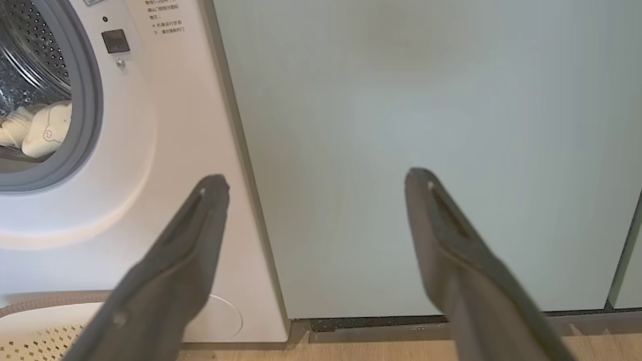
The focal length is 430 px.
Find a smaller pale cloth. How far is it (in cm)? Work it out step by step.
Location: (43, 140)
Endpoints: (36, 156), (60, 102)
Size in pixels = √((60 − 36)² + (156 − 102)²) = 59 px
True size ≈ 7.9 cm
Depth = focal length × true size ÷ size in pixels = 430 × 7.9 ÷ 59 = 57.6 cm
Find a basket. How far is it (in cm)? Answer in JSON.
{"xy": [8, 351], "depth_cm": 58.8}
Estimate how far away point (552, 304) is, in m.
0.553
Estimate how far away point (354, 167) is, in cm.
45.7
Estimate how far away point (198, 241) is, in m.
0.085
